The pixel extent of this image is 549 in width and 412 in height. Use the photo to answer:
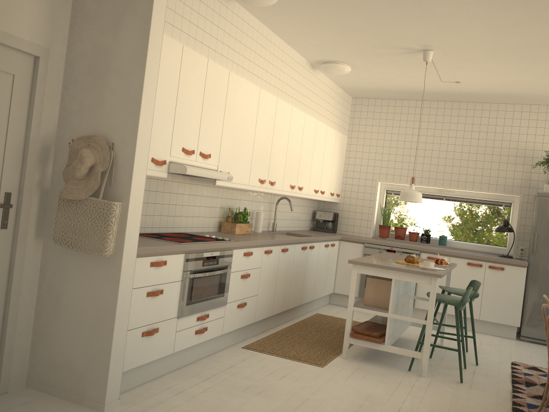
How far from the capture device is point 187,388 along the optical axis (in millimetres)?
3569

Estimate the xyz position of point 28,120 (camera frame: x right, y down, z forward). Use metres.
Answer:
(-1.42, -0.49, 3.12)

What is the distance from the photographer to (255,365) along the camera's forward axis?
4226 mm

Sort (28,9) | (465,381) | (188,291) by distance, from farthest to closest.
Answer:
1. (465,381)
2. (188,291)
3. (28,9)

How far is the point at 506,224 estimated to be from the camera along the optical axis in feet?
21.7

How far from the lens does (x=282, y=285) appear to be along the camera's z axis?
545 cm

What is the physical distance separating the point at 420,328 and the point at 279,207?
2202 mm

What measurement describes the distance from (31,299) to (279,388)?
1740 millimetres

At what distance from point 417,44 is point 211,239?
2622 millimetres

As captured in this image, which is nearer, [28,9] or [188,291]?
[28,9]

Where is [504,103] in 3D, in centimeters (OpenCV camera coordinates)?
(298, -133, 685)

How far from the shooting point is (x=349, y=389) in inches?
154

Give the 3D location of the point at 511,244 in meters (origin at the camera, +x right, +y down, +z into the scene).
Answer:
(3.09, 0.49, 6.89)

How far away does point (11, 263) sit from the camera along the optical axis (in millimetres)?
3133

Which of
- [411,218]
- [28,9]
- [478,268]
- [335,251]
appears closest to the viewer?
[28,9]

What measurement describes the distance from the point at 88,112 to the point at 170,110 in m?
0.68

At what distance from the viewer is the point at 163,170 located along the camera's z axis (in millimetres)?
3766

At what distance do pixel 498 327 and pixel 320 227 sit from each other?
2676mm

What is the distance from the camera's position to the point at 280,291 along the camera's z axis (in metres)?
5.41

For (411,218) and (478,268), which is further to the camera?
(411,218)

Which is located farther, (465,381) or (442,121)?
(442,121)

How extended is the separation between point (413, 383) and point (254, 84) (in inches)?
114

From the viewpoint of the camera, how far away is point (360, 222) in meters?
7.57
